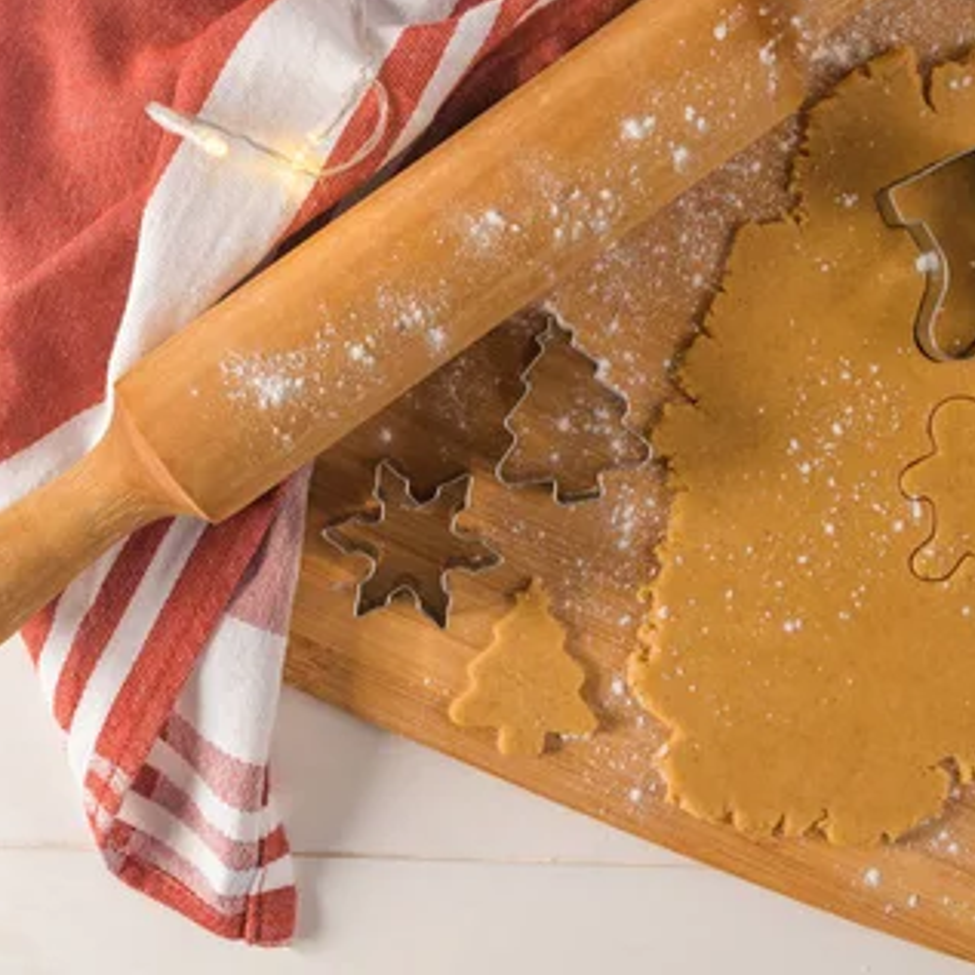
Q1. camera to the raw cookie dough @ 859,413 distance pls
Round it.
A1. 78 cm from the camera.

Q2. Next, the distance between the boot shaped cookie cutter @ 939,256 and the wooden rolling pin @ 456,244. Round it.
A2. I'd say 16 cm.

